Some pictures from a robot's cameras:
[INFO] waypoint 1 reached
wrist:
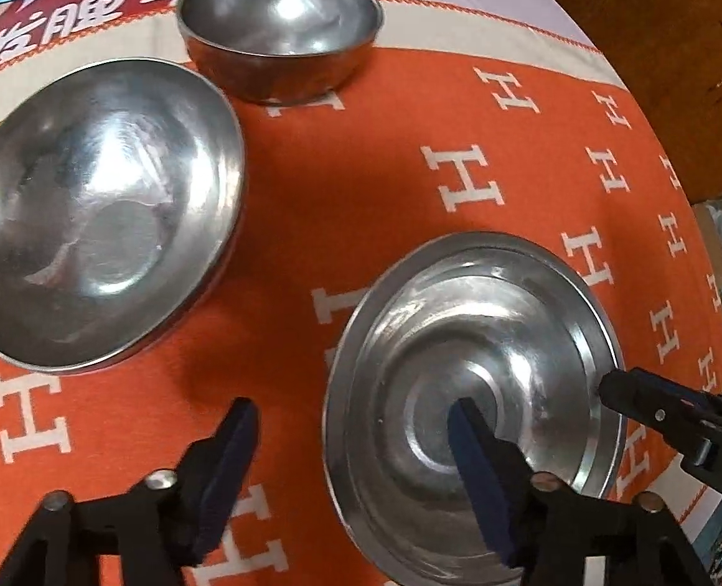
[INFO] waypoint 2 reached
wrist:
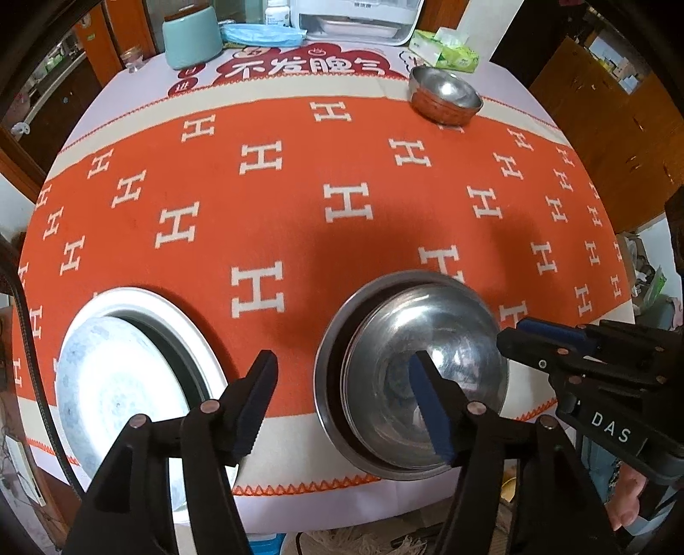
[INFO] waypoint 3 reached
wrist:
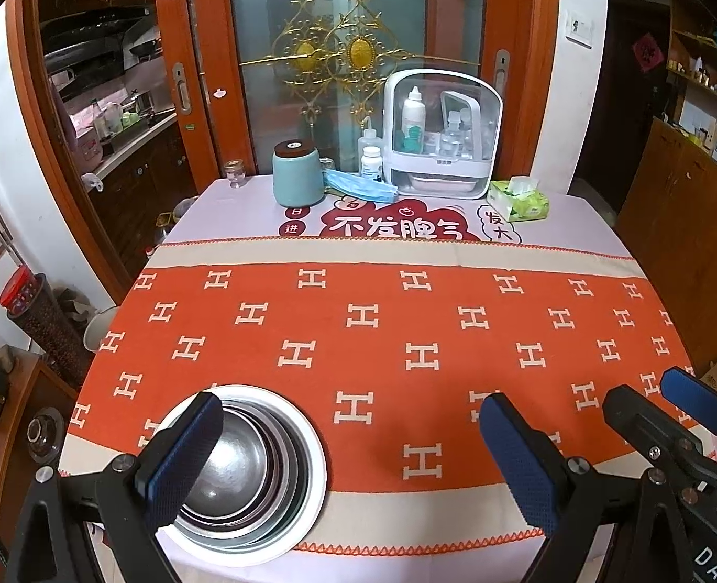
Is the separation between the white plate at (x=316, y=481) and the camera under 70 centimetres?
yep
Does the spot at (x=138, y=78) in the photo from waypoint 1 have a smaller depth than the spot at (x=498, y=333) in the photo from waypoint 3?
yep
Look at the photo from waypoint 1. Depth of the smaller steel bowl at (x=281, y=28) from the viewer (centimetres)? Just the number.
18.1
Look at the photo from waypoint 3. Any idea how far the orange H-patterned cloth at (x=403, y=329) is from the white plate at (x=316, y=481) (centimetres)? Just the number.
24.8
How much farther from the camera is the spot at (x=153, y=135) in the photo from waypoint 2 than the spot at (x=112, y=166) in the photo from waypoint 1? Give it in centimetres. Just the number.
12.6
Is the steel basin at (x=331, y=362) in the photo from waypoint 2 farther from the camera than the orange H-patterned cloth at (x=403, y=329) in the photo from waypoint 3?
nope
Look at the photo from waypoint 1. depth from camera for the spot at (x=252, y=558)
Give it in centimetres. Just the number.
13.5
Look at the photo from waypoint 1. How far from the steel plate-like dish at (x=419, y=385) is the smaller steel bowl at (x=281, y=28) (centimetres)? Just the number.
21.0
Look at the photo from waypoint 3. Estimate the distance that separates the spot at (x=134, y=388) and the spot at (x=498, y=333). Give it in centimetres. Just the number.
56.1
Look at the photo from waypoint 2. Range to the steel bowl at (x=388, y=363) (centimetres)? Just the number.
15.4
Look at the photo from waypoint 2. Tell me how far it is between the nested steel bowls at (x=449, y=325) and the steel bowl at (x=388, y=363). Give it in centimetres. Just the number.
4.7
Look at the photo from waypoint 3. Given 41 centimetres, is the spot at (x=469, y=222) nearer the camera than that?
nope
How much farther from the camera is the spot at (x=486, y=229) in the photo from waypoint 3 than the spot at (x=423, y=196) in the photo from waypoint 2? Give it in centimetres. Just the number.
39.0
